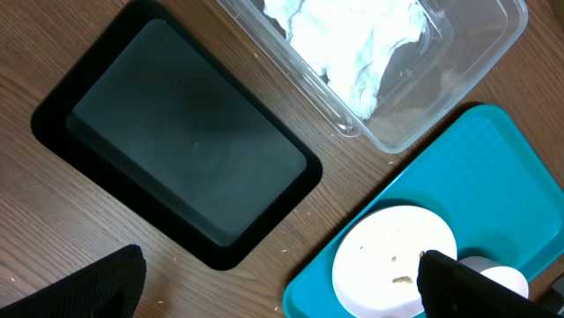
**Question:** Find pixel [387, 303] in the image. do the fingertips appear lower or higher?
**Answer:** Higher

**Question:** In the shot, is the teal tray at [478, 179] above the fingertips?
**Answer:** Yes

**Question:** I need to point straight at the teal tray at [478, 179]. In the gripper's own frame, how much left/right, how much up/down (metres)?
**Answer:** Right: 0.285 metres, then down: 0.136 metres

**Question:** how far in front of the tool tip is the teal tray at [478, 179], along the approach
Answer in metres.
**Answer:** 0.290 metres

